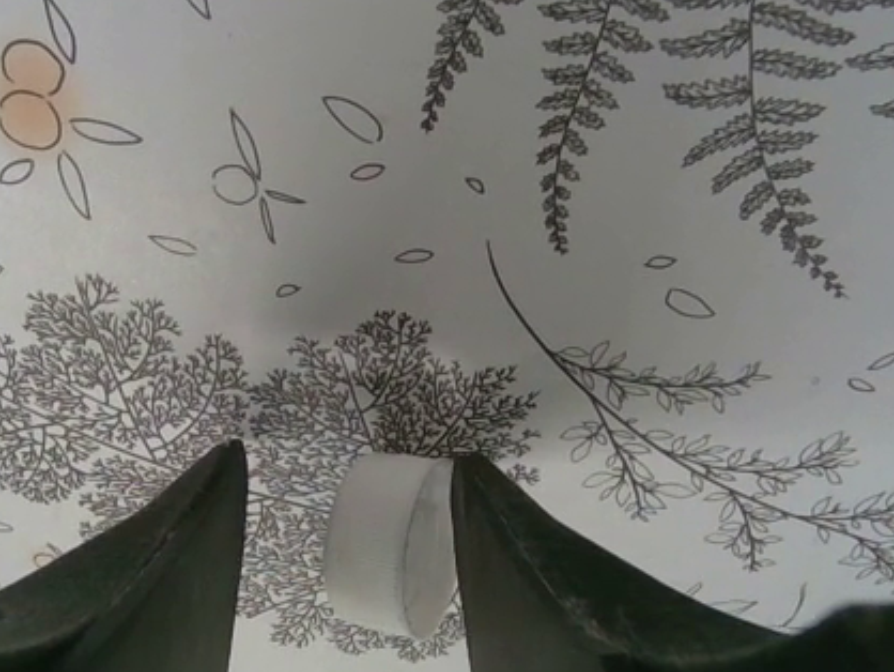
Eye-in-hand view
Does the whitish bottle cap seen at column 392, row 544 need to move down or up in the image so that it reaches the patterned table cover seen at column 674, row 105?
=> Up.
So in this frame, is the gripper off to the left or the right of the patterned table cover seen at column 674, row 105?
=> Left.
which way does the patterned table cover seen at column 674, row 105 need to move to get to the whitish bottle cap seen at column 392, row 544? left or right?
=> Left.
